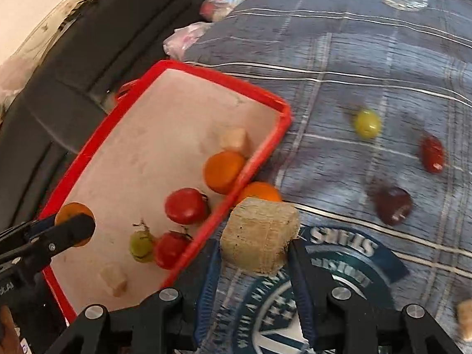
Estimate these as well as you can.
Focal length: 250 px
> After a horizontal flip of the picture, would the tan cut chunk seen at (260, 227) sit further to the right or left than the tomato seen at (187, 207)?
left
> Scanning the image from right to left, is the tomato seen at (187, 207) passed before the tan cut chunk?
no
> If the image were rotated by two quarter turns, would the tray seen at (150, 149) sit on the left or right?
right
